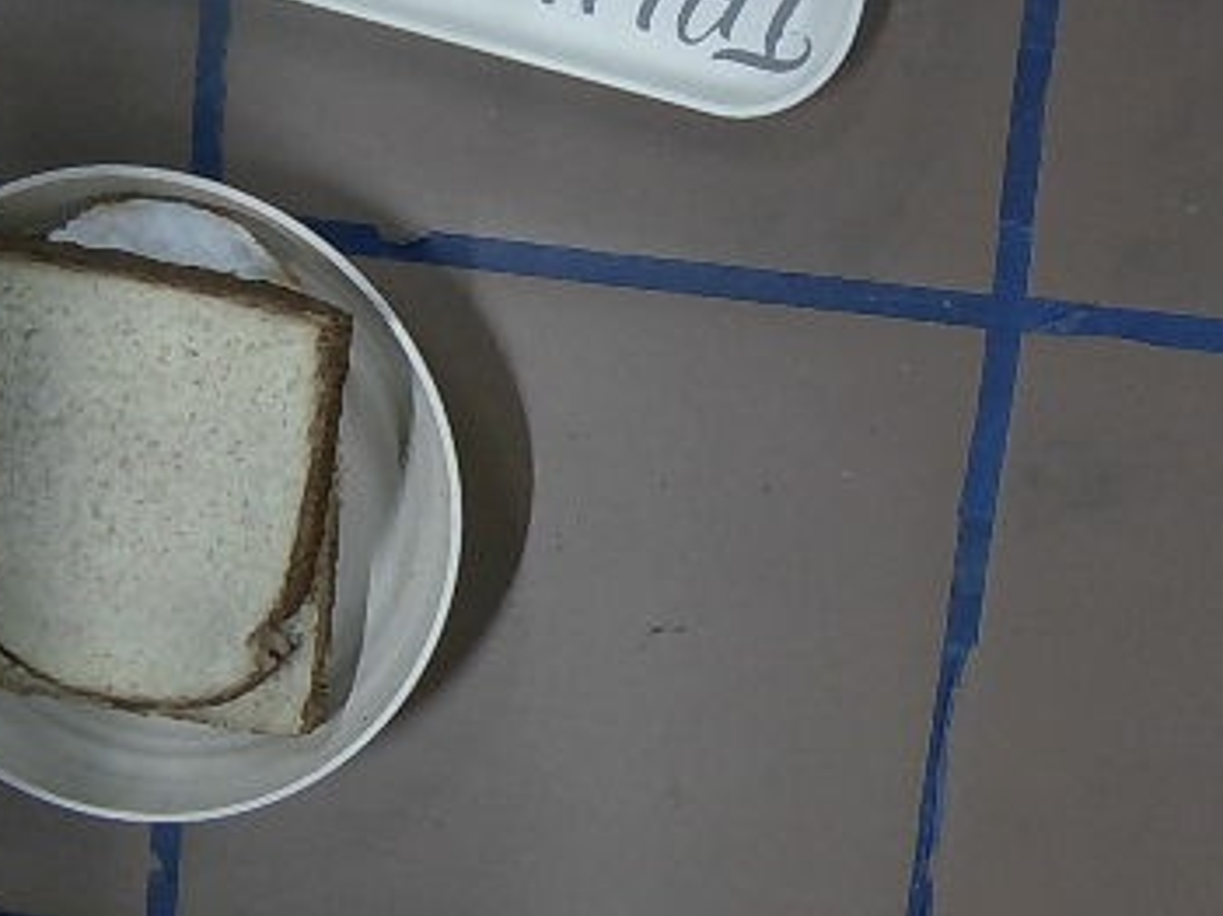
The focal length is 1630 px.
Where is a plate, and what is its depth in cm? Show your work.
Pixel: (92, 760)
Edge pixels: (118, 164), (175, 819)
Span in pixels = √((175 - 118)² + (819 - 164)²) = 657 px
True span ≈ 19.9 cm
Depth = focal length · true span / span in pixels = 1630 · 19.9 / 657 = 49.4 cm
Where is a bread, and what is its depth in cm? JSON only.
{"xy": [152, 403], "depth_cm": 46.3}
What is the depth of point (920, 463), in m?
0.485
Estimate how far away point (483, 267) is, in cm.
49.1
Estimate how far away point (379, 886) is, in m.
0.522
